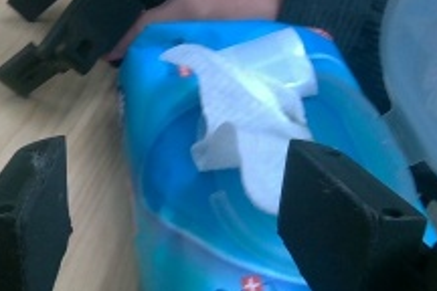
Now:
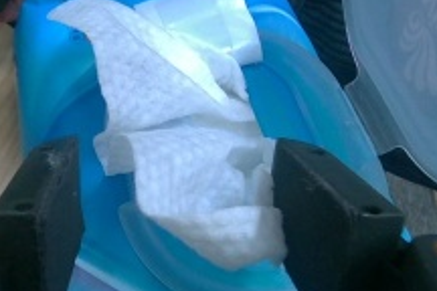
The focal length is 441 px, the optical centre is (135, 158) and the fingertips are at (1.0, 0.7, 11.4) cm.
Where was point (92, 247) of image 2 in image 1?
[193, 222]
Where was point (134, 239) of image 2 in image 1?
[222, 218]
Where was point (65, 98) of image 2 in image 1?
[167, 117]
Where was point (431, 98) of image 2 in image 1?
out of view
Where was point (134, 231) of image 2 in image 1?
[222, 213]
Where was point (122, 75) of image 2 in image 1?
[217, 100]
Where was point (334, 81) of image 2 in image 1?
[375, 112]
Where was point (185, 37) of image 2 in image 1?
[258, 75]
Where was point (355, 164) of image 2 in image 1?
[388, 175]
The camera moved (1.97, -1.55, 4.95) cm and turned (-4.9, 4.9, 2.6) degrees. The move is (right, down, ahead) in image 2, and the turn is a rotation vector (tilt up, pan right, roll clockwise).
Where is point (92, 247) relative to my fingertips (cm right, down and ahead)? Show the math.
Same point in image 1: (193, 222)
Lens distortion: small
With the camera's turn undone = (193, 222) rotated by (4.9, -4.9, -2.6) degrees = (157, 182)
Parallax in x = 157 − 92 = 65 px
Pixels from centre = 157 − 135 = 22 px
Depth = (focal length × move right − pixels from centre × move ahead) ÷ parallax = (441 × 1.97 − 22 × 4.95) ÷ 65 = (868.77 − 108.9) ÷ 65 = 759.87 ÷ 65 = 11.7 cm
Right of the camera = (x − centre x) × depth ÷ focal length = (92 − 135) × 11.7 ÷ 441 = -1.1 cm
Down from the camera = (y − centre y) × depth ÷ focal length = (247 − 158) × 11.7 ÷ 441 = 2.4 cm
From the fingertips = (right, down, depth) − fingertips = (-1.1, 2.4, 11.7) − (1.0, 0.7, 11.4) = (-2.1, 1.7, 0.3) cm
Is that point where the fingertips would close? maybe
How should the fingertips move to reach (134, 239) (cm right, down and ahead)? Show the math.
Same point in image 1: (222, 218)
Lens distortion: small
With the camera's turn undone = (222, 218) rotated by (4.9, -4.9, -2.6) degrees = (185, 176)
Parallax in y = 176 − 239 = -63 px
Pixels from centre = 176 − 158 = 18 px
Depth = (focal length × move down − pixels from centre × move ahead) ÷ parallax = (441 × (-1.55) − 18 × 4.95) ÷ (-63) = (-683.55 − 89.1) ÷ (-63) = -772.65 ÷ (-63) = 12.3 cm
Right of the camera = (x − centre x) × depth ÷ focal length = (134 − 135) × 12.3 ÷ 441 = 0.0 cm
Down from the camera = (y − centre y) × depth ÷ focal length = (239 − 158) × 12.3 ÷ 441 = 2.3 cm
From the fingertips = (right, down, depth) − fingertips = (0.0, 2.3, 12.3) − (1.0, 0.7, 11.4) = (-1.0, 1.6, 0.9) cm
Is that point where the fingertips would close? maybe
